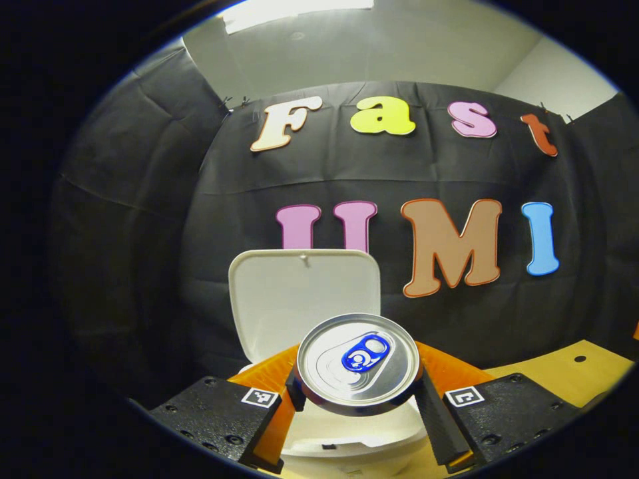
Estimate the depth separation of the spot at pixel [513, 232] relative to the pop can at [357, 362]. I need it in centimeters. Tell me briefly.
About 34.2 cm further away.
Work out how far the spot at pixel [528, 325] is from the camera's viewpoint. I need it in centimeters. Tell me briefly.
Roughly 37.9 cm from the viewpoint.
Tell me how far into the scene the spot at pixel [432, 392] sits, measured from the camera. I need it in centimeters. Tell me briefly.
6.3 cm, roughly.
